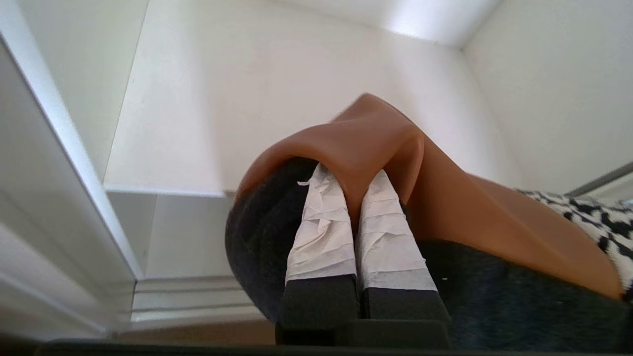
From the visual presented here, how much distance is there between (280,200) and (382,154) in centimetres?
4.4

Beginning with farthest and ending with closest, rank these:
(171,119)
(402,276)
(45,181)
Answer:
(171,119)
(45,181)
(402,276)

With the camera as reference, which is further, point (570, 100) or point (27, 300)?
point (570, 100)

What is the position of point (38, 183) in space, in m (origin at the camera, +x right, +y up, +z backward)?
(-0.238, -0.001, -0.274)

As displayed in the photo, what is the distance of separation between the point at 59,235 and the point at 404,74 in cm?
68.0

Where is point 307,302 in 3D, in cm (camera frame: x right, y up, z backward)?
(-0.2, -2.7, -7.4)

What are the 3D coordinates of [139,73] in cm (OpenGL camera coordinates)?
(-26.3, 16.0, -47.6)

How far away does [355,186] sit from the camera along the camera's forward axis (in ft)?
0.357

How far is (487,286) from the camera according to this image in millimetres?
130

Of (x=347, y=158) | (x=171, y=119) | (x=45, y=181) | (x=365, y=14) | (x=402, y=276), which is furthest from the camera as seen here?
(x=365, y=14)

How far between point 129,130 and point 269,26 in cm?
38.4

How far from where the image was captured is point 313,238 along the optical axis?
91 mm

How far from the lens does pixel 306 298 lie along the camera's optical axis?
0.246 feet

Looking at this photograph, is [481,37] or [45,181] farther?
[481,37]

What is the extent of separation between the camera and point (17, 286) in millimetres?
317

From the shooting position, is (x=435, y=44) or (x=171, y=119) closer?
(x=171, y=119)

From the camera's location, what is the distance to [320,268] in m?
0.083

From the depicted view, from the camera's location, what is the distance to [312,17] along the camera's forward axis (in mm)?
737

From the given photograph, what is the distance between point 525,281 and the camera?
0.129 meters

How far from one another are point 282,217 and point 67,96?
0.265 m

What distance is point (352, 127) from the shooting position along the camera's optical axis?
0.134 meters

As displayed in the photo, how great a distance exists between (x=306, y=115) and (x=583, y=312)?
46.7 centimetres

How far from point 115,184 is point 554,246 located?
0.414 metres
